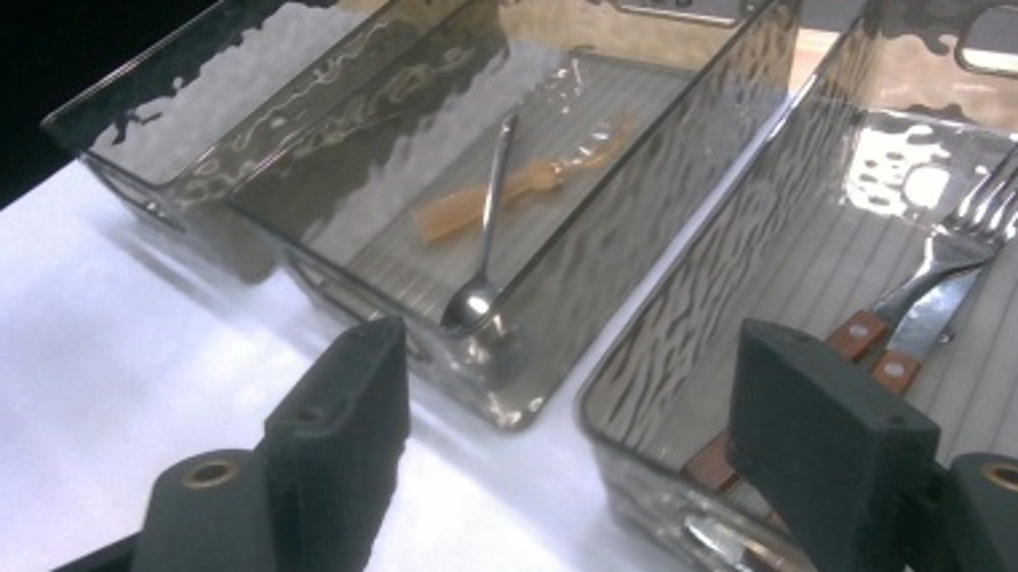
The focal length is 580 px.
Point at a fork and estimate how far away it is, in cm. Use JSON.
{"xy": [973, 231], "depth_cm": 25.1}
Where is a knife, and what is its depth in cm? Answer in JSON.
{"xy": [925, 322], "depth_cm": 22.9}
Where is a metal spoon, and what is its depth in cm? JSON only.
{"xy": [466, 303], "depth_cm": 28.1}
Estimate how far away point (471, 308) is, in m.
0.279
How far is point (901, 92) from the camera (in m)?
0.295
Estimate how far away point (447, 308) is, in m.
0.283
